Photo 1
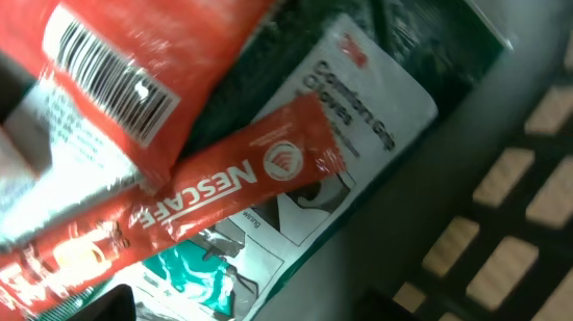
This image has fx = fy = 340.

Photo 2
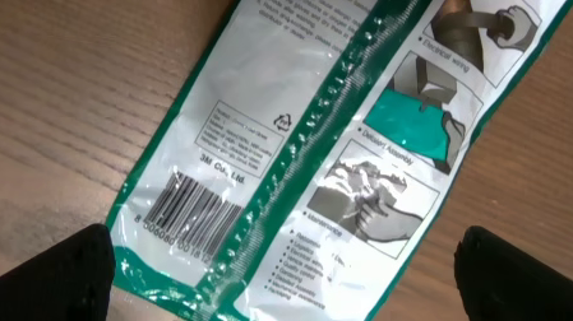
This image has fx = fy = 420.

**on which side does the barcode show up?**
left

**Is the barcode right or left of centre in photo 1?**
left

